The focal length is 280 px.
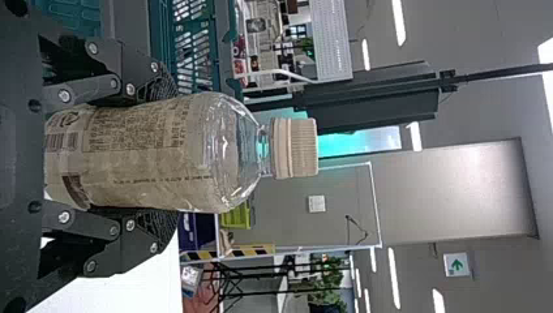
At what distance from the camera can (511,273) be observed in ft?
7.257

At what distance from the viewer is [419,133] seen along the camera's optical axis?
12.138 ft

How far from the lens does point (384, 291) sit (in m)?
4.219

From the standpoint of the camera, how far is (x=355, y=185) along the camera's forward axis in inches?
86.08

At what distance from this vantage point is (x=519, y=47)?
6.789 feet

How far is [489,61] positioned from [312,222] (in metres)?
2.028

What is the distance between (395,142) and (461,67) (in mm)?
1331

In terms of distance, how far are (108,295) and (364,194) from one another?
6.309 ft

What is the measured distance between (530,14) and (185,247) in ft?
9.267

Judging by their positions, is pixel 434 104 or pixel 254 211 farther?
pixel 254 211

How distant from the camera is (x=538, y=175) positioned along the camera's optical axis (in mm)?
1925

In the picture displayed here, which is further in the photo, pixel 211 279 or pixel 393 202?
pixel 211 279

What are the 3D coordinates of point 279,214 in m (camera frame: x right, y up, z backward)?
(-0.008, -0.470, -2.247)

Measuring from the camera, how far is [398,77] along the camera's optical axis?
151.0 centimetres

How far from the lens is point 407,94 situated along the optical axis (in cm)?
150.8

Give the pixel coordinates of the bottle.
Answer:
(150,157)

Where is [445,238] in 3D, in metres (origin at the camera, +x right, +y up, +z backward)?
(1.203, -0.605, -2.054)
